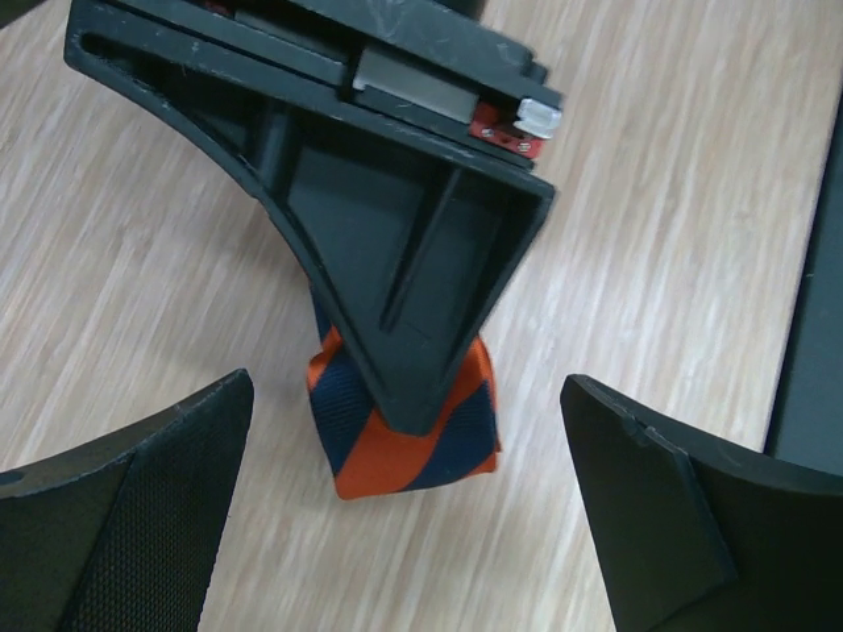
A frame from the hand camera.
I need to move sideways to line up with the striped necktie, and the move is 1.1 cm to the left.
